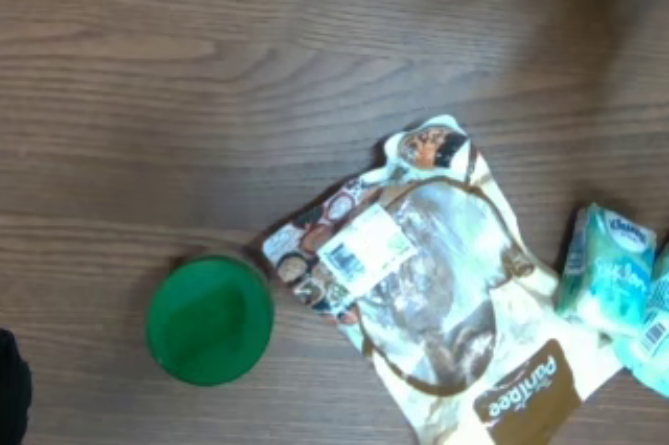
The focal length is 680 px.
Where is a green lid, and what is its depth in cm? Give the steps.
Pixel: (210, 316)
Opposite edges: (190, 380), (231, 257)
Span in the image = sqrt((231 - 190)^2 + (380 - 257)^2) = 130 px
Real span ≈ 6.7 cm
Distance = focal length * real span / span in the image = 680 * 6.7 / 130 = 35.0 cm
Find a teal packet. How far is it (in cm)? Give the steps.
Pixel: (609, 258)
Opposite edges: (595, 327), (623, 218)
Span in the image = sqrt((623 - 595)^2 + (327 - 218)^2) = 113 px
Real span ≈ 7.3 cm
Distance = focal length * real span / span in the image = 680 * 7.3 / 113 = 43.9 cm
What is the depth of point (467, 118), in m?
0.469
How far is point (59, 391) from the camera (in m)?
0.419
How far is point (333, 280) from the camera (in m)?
0.415
